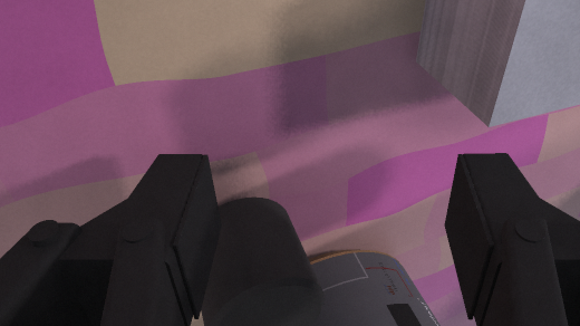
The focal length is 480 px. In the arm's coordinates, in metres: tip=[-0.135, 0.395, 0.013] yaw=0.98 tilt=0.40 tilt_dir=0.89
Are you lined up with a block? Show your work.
Block: at (548, 18)
Where the gripper would land: (296, 129)
Gap right in the picture ≈ 0.042 m
Gap up in the picture ≈ 0.035 m
Picture right, in the arm's axes = (cos(yaw), sin(yaw)) = (cos(0.98), sin(0.98)) = (0.557, 0.830)
Picture up, in the arm's axes = (-sin(yaw), cos(yaw)) = (-0.830, 0.557)
Move = gap right × picture right + gap up × picture up = 0.042 × (0.557, 0.830) + 0.035 × (-0.830, 0.557) = (-0.006, 0.054) m
New position = tip + move = (-0.135, 0.395) + (-0.006, 0.054) = (-0.141, 0.449) m
Distance to move = √((-0.006)² + 0.054²) = 0.054 m
Lined up (within 0.02 m)? 0.054 ≥ 0.02, so no
